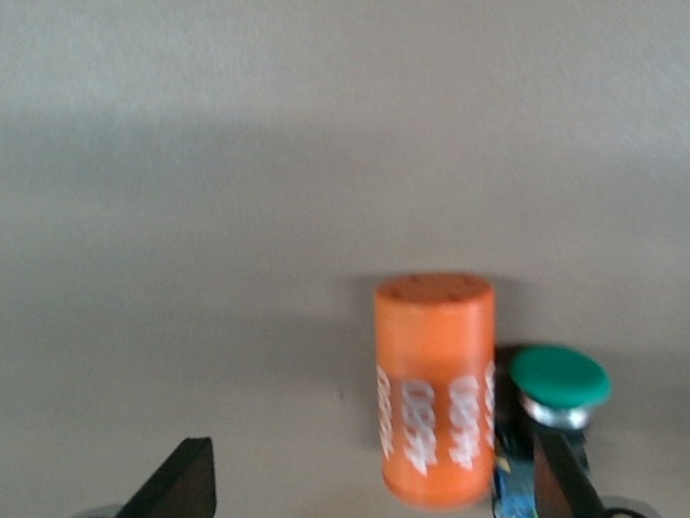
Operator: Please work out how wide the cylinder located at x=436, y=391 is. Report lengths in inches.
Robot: The cylinder located at x=436, y=391: about 1.7 inches.
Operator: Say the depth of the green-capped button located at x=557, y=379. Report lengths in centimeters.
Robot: About 21.3 centimeters.
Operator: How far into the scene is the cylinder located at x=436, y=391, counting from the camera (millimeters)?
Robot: Estimated at 198 millimeters.
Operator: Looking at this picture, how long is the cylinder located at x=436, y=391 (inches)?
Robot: Maybe 3.5 inches.
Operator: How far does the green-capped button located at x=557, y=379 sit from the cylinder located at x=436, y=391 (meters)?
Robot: Best guess: 0.049 meters.
